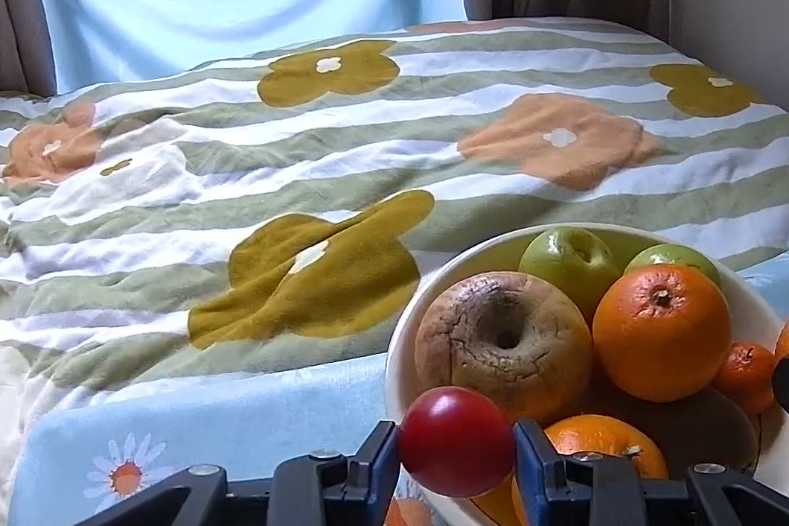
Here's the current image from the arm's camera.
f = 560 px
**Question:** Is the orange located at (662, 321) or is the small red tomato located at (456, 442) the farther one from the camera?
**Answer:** the orange

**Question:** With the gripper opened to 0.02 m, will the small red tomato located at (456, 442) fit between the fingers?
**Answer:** no

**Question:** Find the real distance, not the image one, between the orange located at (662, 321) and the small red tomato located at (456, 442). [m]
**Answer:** about 0.102 m

